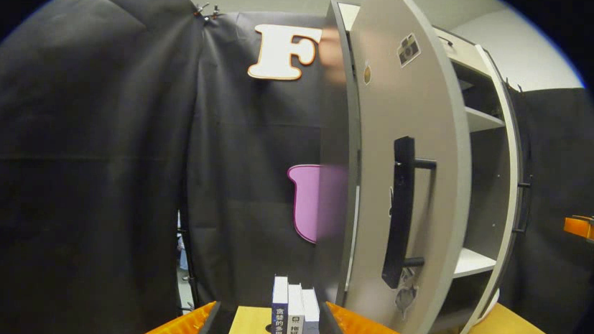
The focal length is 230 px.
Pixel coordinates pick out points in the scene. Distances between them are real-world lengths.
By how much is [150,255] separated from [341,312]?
49.9cm

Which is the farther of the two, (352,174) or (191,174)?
(191,174)

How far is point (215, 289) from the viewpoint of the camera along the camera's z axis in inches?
25.14

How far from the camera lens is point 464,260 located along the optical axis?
1.569ft

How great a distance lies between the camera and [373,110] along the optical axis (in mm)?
329

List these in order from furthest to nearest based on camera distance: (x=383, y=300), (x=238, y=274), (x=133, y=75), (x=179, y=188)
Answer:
(x=238, y=274)
(x=179, y=188)
(x=133, y=75)
(x=383, y=300)

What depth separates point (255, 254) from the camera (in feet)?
2.307

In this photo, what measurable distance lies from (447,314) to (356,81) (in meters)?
0.752

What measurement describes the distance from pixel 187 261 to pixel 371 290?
1.980 feet

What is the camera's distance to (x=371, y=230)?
320 millimetres

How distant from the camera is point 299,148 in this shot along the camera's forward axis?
2.369 ft

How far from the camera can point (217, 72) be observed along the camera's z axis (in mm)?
706

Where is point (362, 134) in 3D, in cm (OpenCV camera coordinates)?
(11.2, -6.6, 38.3)

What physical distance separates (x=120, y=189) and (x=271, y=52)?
0.669 metres

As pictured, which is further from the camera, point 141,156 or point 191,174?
point 191,174

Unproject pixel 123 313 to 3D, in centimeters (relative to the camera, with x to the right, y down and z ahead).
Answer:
(-34.2, 31.3, 26.3)

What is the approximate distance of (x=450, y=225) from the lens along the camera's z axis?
0.143 m

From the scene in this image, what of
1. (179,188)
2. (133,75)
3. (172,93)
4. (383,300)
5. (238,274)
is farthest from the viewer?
(238,274)

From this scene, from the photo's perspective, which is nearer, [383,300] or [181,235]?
[383,300]

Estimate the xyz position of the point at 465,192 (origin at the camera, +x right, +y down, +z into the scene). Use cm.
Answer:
(12.9, 1.5, 14.0)

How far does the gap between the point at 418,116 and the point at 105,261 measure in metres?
0.519

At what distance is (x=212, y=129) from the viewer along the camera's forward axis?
684 mm

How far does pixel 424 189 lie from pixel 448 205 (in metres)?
0.041
